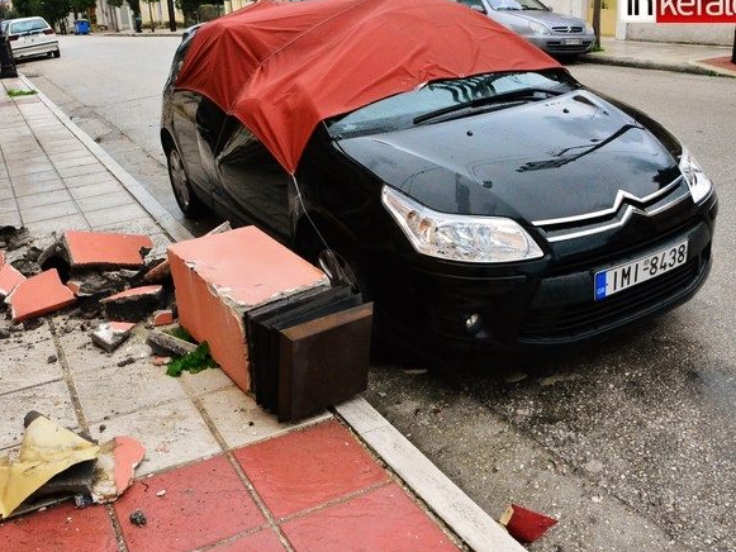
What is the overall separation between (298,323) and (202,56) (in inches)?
120

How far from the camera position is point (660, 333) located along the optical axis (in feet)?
14.0

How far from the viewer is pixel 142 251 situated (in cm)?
538

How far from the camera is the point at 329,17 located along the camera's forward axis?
512cm

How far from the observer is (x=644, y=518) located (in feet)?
9.58

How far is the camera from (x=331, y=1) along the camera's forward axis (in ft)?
17.4

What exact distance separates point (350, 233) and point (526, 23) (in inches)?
546

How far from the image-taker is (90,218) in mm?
6732

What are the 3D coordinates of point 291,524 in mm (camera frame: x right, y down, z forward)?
(-274, 896, 2802)

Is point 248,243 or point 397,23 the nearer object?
point 248,243

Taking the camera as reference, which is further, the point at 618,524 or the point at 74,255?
the point at 74,255

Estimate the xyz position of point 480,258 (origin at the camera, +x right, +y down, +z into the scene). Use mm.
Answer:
(481, -73, 3354)

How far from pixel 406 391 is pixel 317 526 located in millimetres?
1181

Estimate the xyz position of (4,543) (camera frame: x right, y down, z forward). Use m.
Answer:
(-1.29, 0.95, 2.73)

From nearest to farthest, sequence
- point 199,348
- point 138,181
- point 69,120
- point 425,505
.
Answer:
point 425,505 → point 199,348 → point 138,181 → point 69,120

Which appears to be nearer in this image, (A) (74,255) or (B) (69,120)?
(A) (74,255)

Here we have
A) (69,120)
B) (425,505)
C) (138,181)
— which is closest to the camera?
(425,505)

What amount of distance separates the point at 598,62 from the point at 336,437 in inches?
612

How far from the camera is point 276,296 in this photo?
354cm

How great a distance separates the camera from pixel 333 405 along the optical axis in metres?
3.54

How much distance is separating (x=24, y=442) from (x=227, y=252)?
53.6 inches

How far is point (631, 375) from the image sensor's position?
12.7ft

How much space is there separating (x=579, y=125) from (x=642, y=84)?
396 inches
